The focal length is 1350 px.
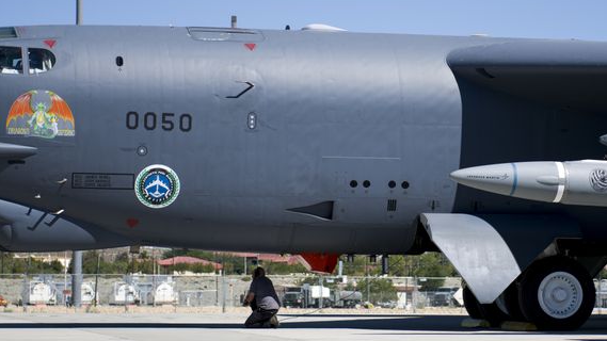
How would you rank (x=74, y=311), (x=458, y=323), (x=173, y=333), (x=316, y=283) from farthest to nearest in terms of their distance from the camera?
(x=316, y=283)
(x=74, y=311)
(x=458, y=323)
(x=173, y=333)

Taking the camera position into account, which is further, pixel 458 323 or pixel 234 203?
pixel 458 323

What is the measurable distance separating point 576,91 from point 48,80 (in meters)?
8.15

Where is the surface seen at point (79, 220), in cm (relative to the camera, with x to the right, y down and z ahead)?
(-341, 76, 2095)

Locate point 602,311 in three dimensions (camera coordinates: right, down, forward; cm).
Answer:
(1035, 491, 4604)

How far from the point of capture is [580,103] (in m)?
21.5

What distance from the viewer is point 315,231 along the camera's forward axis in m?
21.1

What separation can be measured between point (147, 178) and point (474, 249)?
506 cm

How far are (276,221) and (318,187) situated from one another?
0.83 meters

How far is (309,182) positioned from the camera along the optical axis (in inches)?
819

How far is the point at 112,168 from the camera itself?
2047 cm

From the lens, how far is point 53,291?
51.3 metres

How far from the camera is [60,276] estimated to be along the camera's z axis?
2001 inches

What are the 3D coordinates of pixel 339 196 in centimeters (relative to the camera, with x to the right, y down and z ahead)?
(56, 41, 2088)

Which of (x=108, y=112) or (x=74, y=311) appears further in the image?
(x=74, y=311)

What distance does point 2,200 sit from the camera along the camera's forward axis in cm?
2065

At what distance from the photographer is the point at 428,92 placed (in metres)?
21.1

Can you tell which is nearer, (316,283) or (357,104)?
(357,104)

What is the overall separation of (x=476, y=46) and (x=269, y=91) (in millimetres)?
3469

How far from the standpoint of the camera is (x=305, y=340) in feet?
58.3

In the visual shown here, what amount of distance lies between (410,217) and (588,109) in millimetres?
3460

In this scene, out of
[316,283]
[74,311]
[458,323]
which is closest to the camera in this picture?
[458,323]

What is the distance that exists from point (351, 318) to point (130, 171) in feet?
31.6
